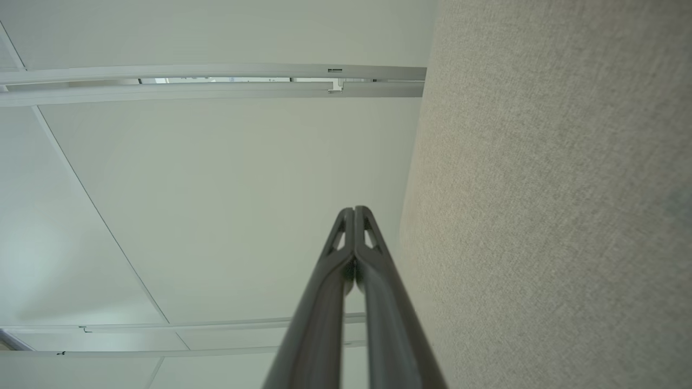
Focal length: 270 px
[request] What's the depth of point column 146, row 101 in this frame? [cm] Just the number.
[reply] 65.3
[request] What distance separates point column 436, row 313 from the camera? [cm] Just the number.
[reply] 32.2
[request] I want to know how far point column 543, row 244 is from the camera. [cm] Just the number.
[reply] 16.0
